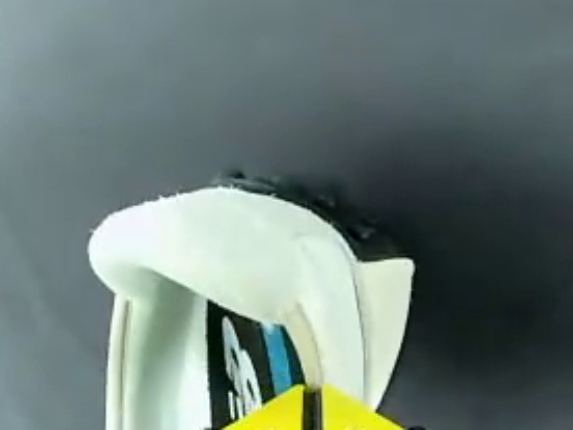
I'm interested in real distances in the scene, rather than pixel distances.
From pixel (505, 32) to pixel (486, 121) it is 5 cm.
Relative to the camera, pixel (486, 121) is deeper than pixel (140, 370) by 5 cm.
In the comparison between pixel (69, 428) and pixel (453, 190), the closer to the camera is pixel (453, 190).
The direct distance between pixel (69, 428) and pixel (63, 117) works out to 20 cm.
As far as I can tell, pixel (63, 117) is 25 cm from the camera.
